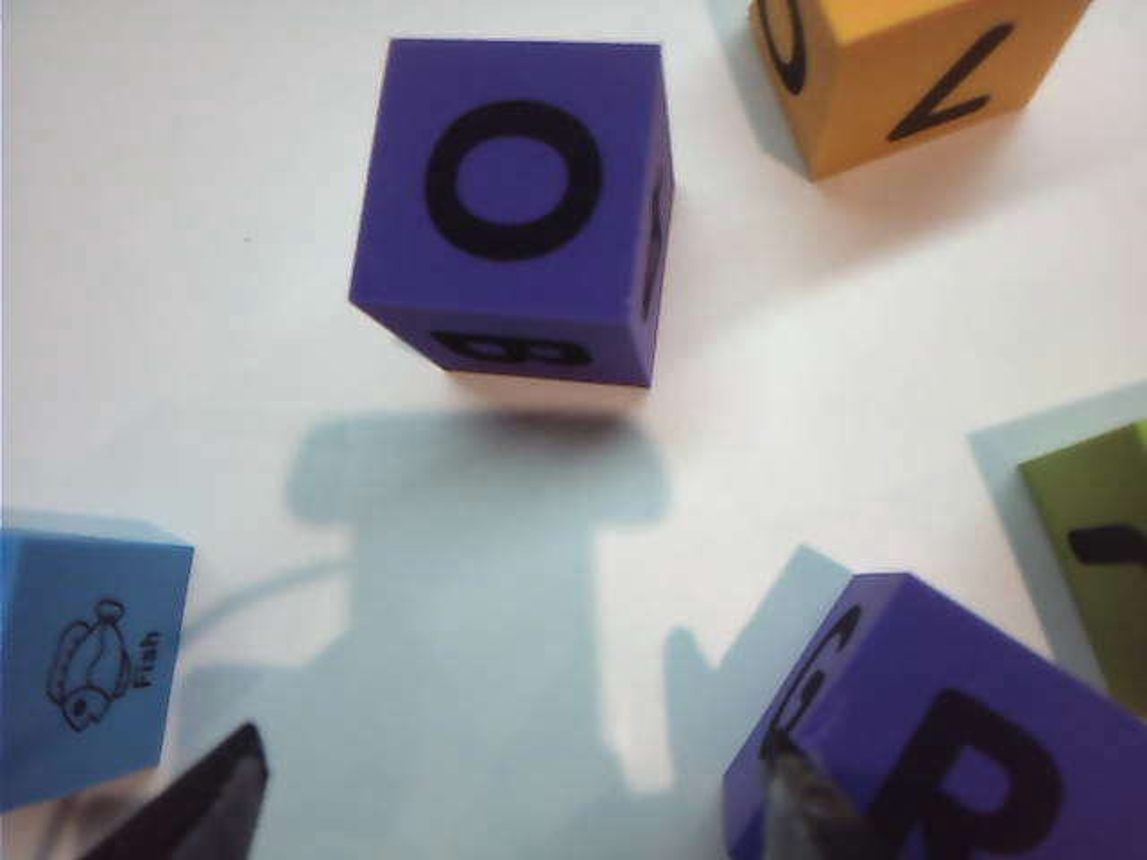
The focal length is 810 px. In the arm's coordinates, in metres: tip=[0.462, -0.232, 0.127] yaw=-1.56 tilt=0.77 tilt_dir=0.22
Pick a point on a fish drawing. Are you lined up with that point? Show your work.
Fish drawing: at (81, 654)
Going straight down, the gripper lands at: (617, 704)
Error right in the picture ≈ -0.101 m
Error up in the picture ≈ 0.008 m
Picture right, in the arm's axes = (cos(yaw), sin(yaw)) = (cos(-1.56), sin(-1.56)) = (0.011, -1.000)
Picture up, in the arm's axes = (-sin(yaw), cos(yaw)) = (1.000, 0.011)
Move = error right * picture right + error up * picture up = -0.101 * (0.011, -1.000) + 0.008 * (1.000, 0.011) = (0.007, 0.101) m
Target = tip + move = (0.462, -0.232) + (0.007, 0.101) = (0.469, -0.131) m
Length of the move = sqrt(0.007^2 + 0.101^2) = 0.101 m
Lined up (within 0.02 m)? 0.101 >= 0.02, so no
